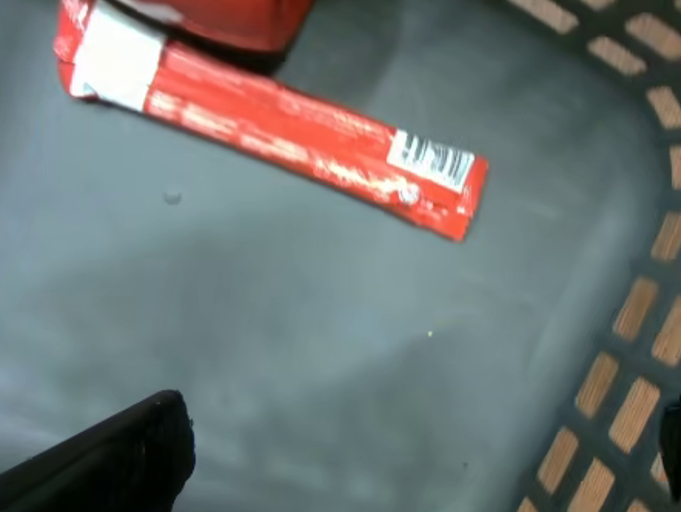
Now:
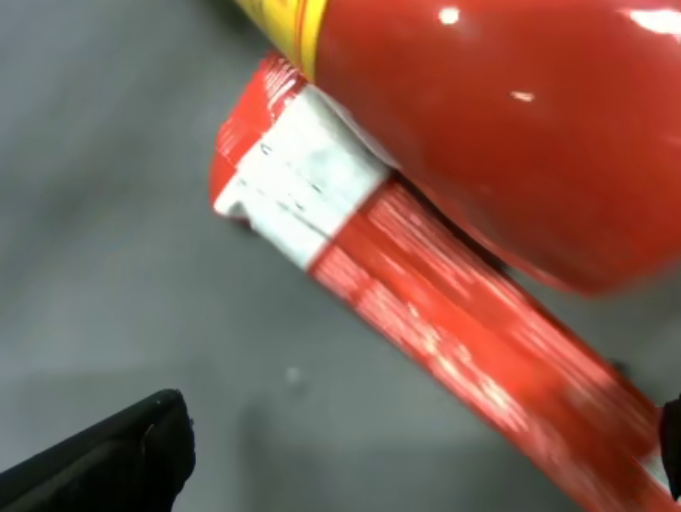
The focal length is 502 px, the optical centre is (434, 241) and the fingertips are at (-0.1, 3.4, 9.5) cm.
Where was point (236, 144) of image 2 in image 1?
[68, 49]
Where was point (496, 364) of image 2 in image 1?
[275, 126]
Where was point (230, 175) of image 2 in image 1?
[72, 68]
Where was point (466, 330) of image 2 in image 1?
[249, 113]
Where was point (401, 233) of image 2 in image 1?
[190, 70]
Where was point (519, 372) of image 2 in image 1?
[290, 126]
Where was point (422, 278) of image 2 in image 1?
[213, 91]
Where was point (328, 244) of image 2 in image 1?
[150, 89]
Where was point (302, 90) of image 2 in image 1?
[96, 2]
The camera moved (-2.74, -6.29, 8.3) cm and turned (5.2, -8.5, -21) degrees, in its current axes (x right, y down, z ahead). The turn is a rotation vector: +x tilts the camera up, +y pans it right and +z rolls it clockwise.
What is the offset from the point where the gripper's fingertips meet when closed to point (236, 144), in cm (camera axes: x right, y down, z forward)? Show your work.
Same point in image 1: (68, 49)
Lens distortion: small
Without the rotation = (68, 49) rotated by (-5.2, 8.5, 21) degrees = (253, 20)
Parallax in y = 20 - 144 = -124 px
Pixels from centre = 20 - 241 = -221 px
Depth = (focal length * move down - pixels from centre * move ahead) / parallax = (502 * (-6.29) - (-221) * 8.3) / (-124) = (-3157.58 - (-1834.3)) / (-124) = -1323.28 / (-124) = 10.7 cm
Right of the camera = (x - centre x) * depth / focal length = (236 - 434) * 10.7 / 502 = -4.2 cm
Down from the camera = (y - centre y) * depth / focal length = (144 - 241) * 10.7 / 502 = -2.1 cm
From the fingertips = (right, down, depth) - fingertips = (-4.2, -2.1, 10.7) - (-0.1, 3.4, 9.5) = (-4.1, -5.5, 1.2) cm
If I closed now, would that point be between the fingertips? no
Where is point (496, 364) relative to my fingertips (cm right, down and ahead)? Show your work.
Same point in image 1: (275, 126)
Lens distortion: small
Without the rotation = (275, 126) rotated by (-5.2, 8.5, 21) degrees = (395, 141)
Parallax in y = 141 - 364 = -223 px
Pixels from centre = 141 - 241 = -100 px
Depth = (focal length * move down - pixels from centre * move ahead) / parallax = (502 * (-6.29) - (-100) * 8.3) / (-223) = (-3157.58 - (-830)) / (-223) = -2327.58 / (-223) = 10.4 cm
Right of the camera = (x - centre x) * depth / focal length = (496 - 434) * 10.4 / 502 = 1.3 cm
Down from the camera = (y - centre y) * depth / focal length = (364 - 241) * 10.4 / 502 = 2.5 cm
From the fingertips = (right, down, depth) - fingertips = (1.3, 2.5, 10.4) - (-0.1, 3.4, 9.5) = (1.4, -0.9, 0.9) cm
If I closed now, would that point be between the fingertips? maybe
